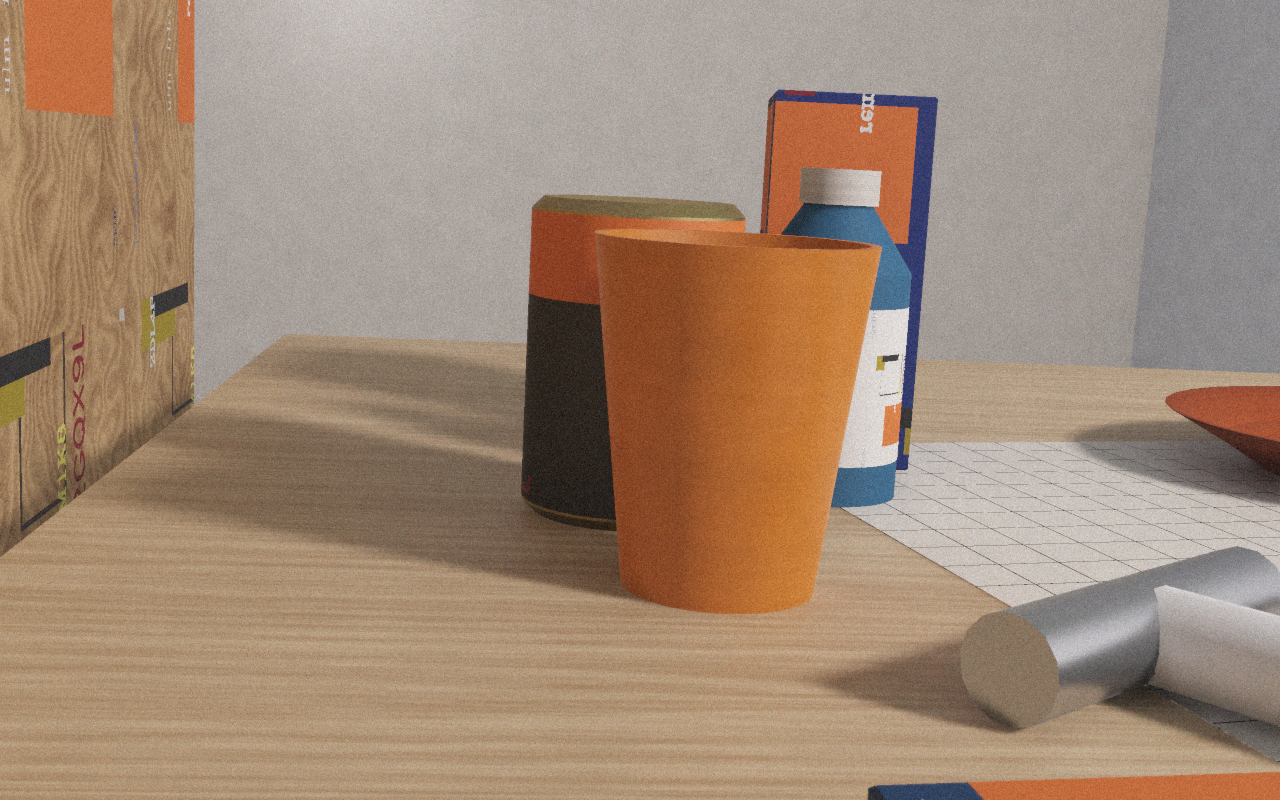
depth from camera for the surface at (530, 292)
Answer:
I'd say 50.8 cm.
Compare the surface at (1015, 683) with the cup at (728, 407): which one is closer to the camera?
Answer:
The surface at (1015, 683) sits closer.
Quick check: how far is the surface at (1138, 328) from the surface at (646, 274)?
Answer:
It comes to 412.3 cm.
Which is the far one, the surface at (1138, 328) or the surface at (1271, 726)?
Answer:
The surface at (1138, 328) is farther.
Tell me the distance between the camera and the surface at (646, 274).
Answer:
Roughly 39.6 cm from the viewpoint.
From the camera's point of view, which is nearer: the surface at (906, 35) or the surface at (1217, 660)?
Answer:
It's the surface at (1217, 660).
From the surface at (1015, 683), how far is the cup at (728, 407)?
Answer:
It's about 10.7 cm.
Let me check the distance from the surface at (1217, 660) to the surface at (530, 292).
Answer:
Around 25.7 cm, point to point.
